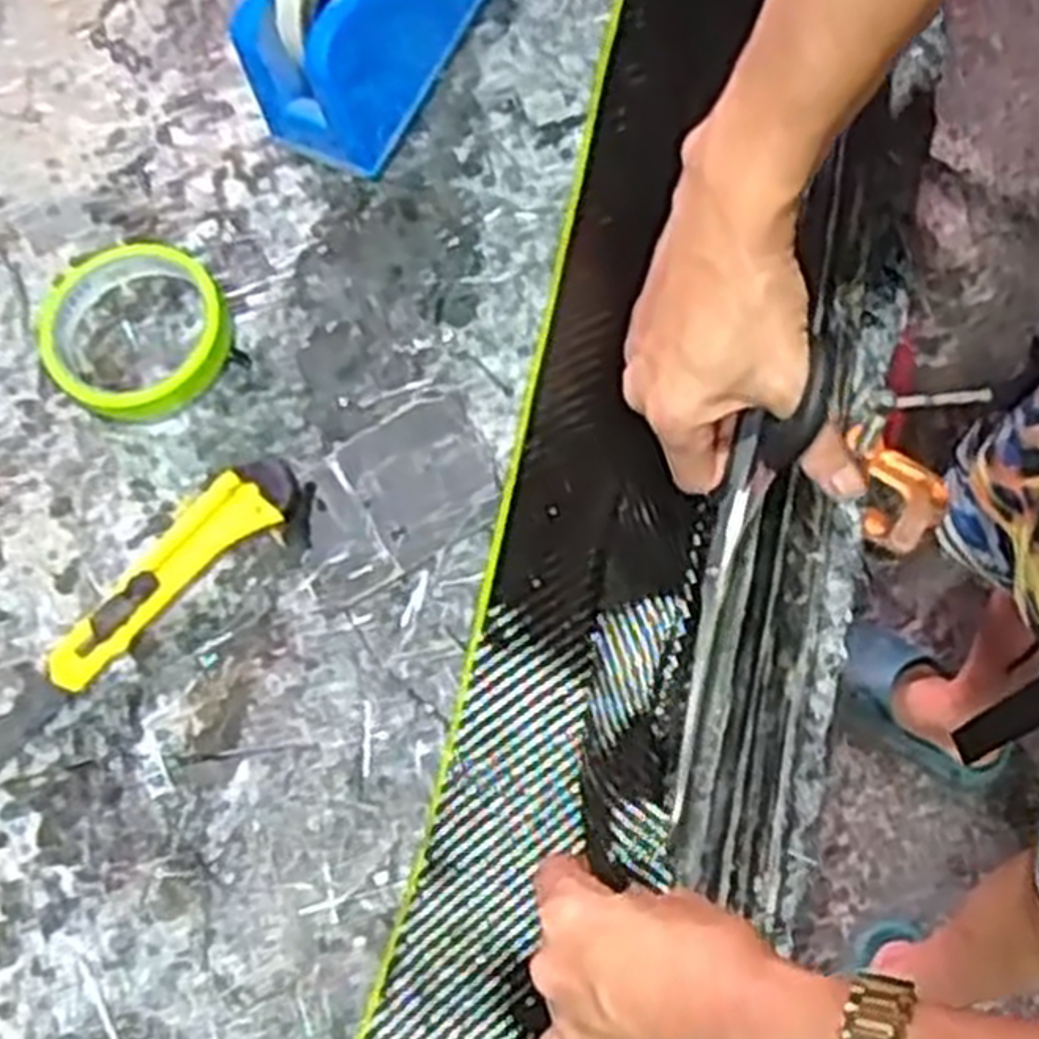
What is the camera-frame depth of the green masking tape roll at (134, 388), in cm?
64.8
